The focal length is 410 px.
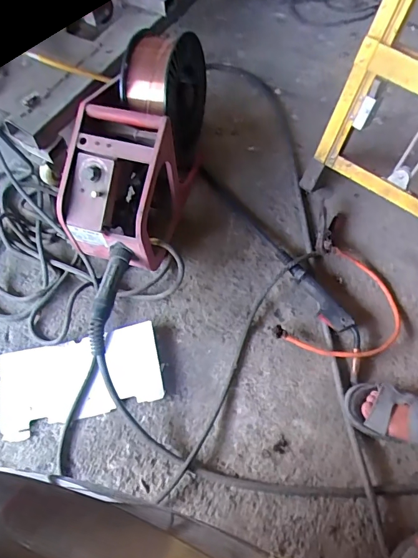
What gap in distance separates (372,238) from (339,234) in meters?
0.106

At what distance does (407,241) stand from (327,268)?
24.1 cm

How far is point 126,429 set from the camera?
85.9 cm

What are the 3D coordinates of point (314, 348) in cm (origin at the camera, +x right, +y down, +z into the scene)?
(22.8, 15.1, 89.0)

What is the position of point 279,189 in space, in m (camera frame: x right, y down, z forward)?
(0.190, -0.243, 1.111)

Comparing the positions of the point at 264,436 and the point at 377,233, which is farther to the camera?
the point at 377,233

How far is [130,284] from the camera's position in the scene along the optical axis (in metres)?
1.015

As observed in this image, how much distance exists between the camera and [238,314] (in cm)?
96.7

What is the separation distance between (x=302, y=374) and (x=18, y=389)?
617 millimetres

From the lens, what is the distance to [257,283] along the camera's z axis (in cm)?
100.8

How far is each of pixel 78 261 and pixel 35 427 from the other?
15.50 inches

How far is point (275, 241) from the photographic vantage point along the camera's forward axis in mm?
1046

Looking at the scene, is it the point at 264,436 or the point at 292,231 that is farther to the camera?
the point at 292,231

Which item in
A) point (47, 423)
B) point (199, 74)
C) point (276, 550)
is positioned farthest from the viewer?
point (199, 74)

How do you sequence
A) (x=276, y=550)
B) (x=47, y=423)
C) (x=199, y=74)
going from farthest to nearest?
(x=199, y=74) > (x=47, y=423) > (x=276, y=550)

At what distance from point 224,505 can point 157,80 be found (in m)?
0.893

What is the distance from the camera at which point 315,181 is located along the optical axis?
1.039m

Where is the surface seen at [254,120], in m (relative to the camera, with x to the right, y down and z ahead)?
(0.135, -0.473, 1.225)

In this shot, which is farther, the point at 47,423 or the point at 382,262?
the point at 382,262

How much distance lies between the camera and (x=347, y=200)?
1.131 m

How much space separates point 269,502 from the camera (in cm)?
78.6

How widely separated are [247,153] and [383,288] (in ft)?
1.766

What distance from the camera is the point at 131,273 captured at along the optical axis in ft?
3.355
